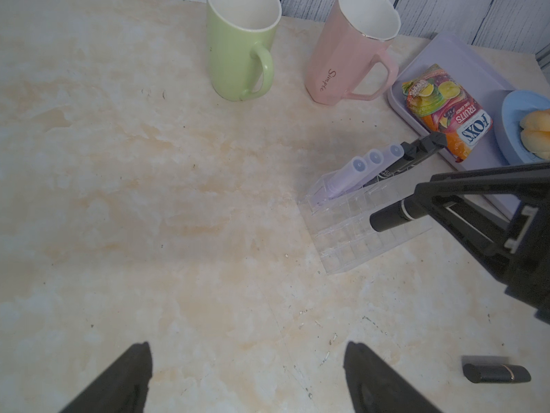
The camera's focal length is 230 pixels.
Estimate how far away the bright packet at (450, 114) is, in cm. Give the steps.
Real size ≈ 13.3 cm
Edge pixels: (415, 78), (477, 142)
Size in the image = √((477 − 415)² + (142 − 78)²) = 89 px
Depth = focal length × real size ÷ size in the image = 230 × 13.3 ÷ 89 = 34.4 cm
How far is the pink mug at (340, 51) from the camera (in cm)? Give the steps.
Real size ≈ 9.1 cm
Edge pixels: (313, 50), (389, 54)
Size in the image = √((389 − 313)² + (54 − 50)²) = 76 px
Depth = focal length × real size ÷ size in the image = 230 × 9.1 ÷ 76 = 27.5 cm
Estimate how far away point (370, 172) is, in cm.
22.5
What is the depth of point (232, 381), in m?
0.232
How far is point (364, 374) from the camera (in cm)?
7.8
